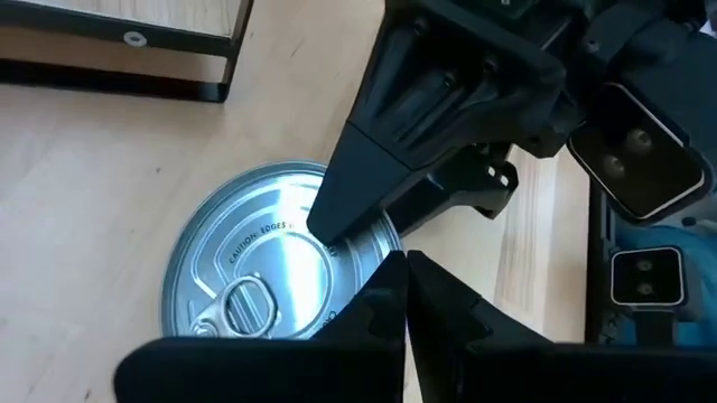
viewer distance to the spot at pixel 244,73 (millimetres) = 190
front-most of the silver lid located at 263,274, the spot at pixel 441,171 = silver lid located at 263,274
the spot at pixel 249,318 depth value (millimetres) = 116
straight-line distance the spot at pixel 468,314 to the silver lid located at 263,274 (millimetres) = 74
the spot at pixel 406,148 depth estimate (millimetres) = 113
the spot at pixel 244,73 to the spot at pixel 249,318 straight line (millimetres) = 132
excess range of the spot at pixel 331,121 relative to the spot at pixel 468,314 (millimetres) = 141
range the spot at pixel 257,205 to the spot at pixel 441,171 (millimetres) = 80
